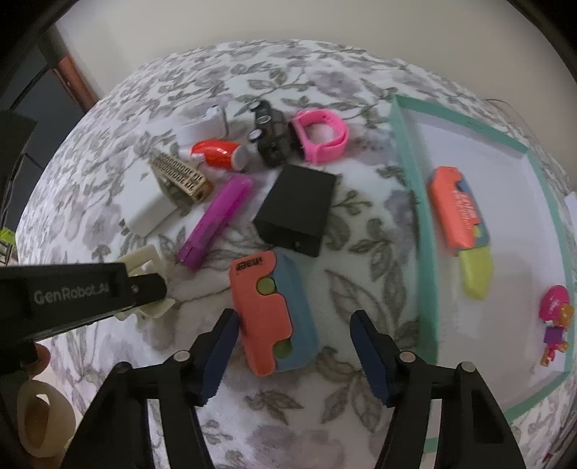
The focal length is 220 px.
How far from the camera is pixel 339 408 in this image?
11.2 centimetres

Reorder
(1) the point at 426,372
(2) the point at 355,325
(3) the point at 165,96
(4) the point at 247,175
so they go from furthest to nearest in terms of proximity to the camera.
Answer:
(3) the point at 165,96 > (4) the point at 247,175 > (2) the point at 355,325 > (1) the point at 426,372

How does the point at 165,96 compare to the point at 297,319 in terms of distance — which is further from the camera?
the point at 165,96

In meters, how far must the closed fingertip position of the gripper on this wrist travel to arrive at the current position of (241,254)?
0.056

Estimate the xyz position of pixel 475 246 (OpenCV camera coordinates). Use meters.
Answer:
(0.127, -0.006, 0.116)

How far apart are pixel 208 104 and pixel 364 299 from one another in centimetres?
27.9

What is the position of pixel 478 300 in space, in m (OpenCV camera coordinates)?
(0.141, 0.035, 0.122)

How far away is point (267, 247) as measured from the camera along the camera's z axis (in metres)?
0.151

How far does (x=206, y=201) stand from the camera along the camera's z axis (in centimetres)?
16.7

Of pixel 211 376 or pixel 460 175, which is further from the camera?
pixel 460 175

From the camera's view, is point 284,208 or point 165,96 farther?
point 165,96

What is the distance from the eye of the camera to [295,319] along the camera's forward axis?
0.384 feet

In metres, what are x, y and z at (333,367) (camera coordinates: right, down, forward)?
(0.025, 0.069, 0.122)

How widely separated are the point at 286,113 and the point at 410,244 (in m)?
0.174

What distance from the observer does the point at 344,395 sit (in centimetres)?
11.5

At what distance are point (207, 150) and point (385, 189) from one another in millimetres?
148

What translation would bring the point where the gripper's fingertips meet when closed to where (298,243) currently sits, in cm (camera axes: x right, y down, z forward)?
(0.2, -4.3, 0.6)

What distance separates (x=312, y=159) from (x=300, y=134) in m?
0.024

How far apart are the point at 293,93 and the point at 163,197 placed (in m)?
0.187

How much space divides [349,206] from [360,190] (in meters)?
0.018

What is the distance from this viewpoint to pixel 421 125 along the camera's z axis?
180 millimetres

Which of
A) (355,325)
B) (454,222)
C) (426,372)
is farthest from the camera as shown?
(454,222)

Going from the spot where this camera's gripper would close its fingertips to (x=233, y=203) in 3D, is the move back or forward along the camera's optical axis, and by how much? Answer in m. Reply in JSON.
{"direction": "forward", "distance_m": 0.026}

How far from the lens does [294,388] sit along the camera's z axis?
0.392 feet

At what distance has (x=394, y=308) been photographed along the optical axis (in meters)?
0.131

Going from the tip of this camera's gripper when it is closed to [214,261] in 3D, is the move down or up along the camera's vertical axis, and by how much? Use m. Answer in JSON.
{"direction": "up", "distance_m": 0.031}

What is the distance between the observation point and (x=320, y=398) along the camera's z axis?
11.6cm
